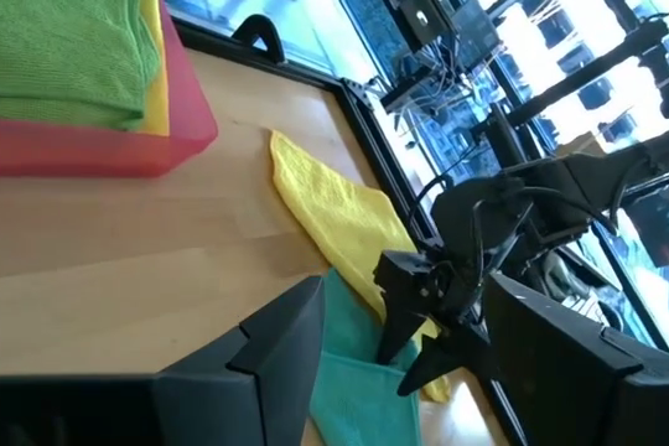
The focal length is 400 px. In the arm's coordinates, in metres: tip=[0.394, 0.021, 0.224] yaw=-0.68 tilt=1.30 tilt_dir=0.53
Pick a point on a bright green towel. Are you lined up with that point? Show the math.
Bright green towel: pixel (62, 61)
Spot straight below the gripper: below the image
Gap right in the image: about -0.115 m
Gap up in the image: about 0.189 m
Image right, in the arm's axes = (cos(yaw), sin(yaw)) = (cos(-0.68), sin(-0.68)) = (0.778, -0.629)
Image up, in the arm's axes = (-sin(yaw), cos(yaw)) = (0.629, 0.778)
Move = gap right * image right + gap up * image up = -0.115 * (0.778, -0.629) + 0.189 * (0.629, 0.778) = (0.029, 0.219) m
Goal = tip + move = (0.394, 0.021) + (0.029, 0.219) = (0.423, 0.240) m
Distance to move = sqrt(0.029^2 + 0.219^2) = 0.221 m
Lined up (within 0.02 m)? 0.221 >= 0.02, so no
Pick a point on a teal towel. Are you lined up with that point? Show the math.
Teal towel: pixel (364, 416)
Spot straight below the gripper: below the image
Gap right in the image: about 0.240 m
Gap up in the image: about 0.078 m
Image right, in the arm's axes = (cos(yaw), sin(yaw)) = (cos(-0.68), sin(-0.68)) = (0.778, -0.629)
Image up, in the arm's axes = (-sin(yaw), cos(yaw)) = (0.629, 0.778)
Move = gap right * image right + gap up * image up = 0.240 * (0.778, -0.629) + 0.078 * (0.629, 0.778) = (0.236, -0.090) m
Goal = tip + move = (0.394, 0.021) + (0.236, -0.090) = (0.630, -0.069) m
Distance to move = sqrt(0.236^2 + (-0.090)^2) = 0.253 m
Lined up (within 0.02 m)? 0.253 >= 0.02, so no
